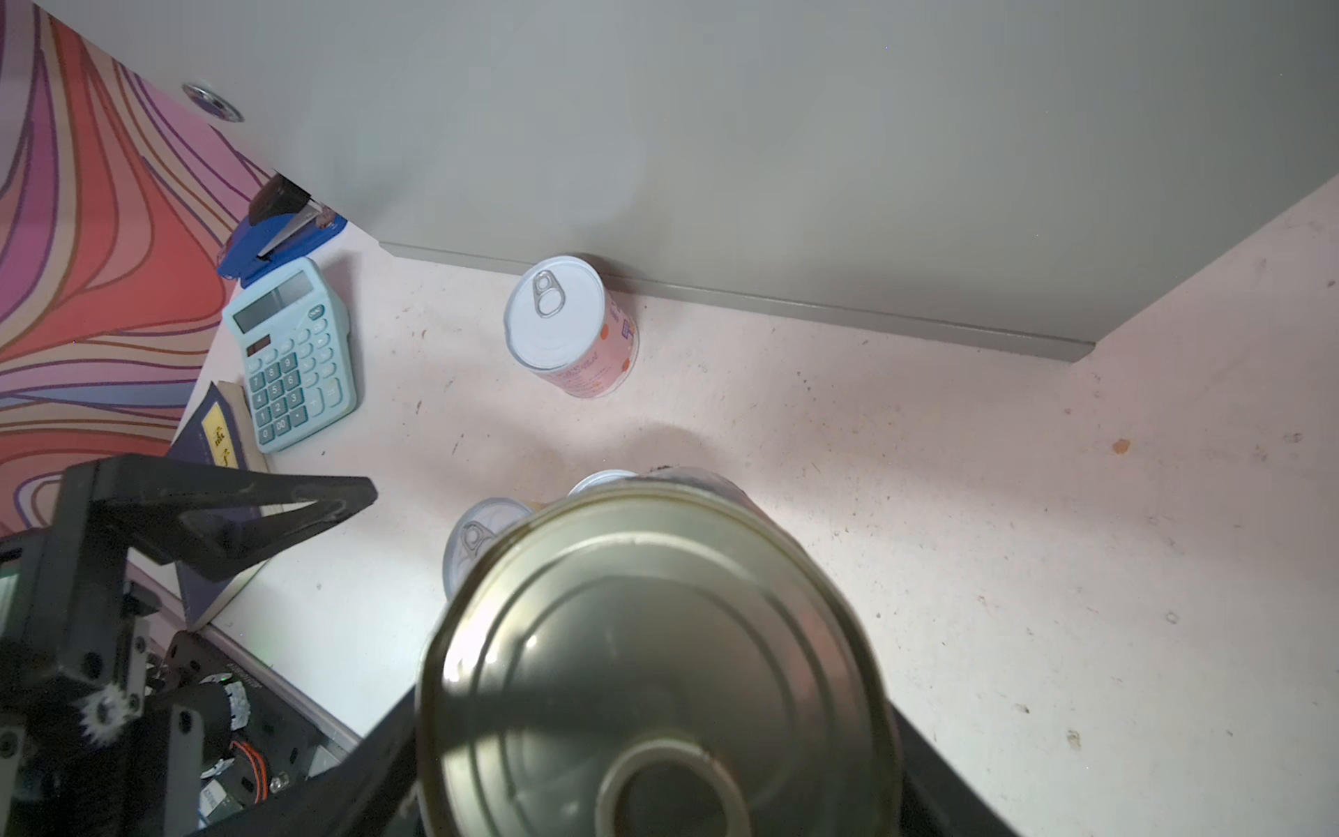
**What's the grasp width for the pink can?**
3.6 inches.

**Compare the depth of the pink can and the calculator. Which is farther?**
The calculator.

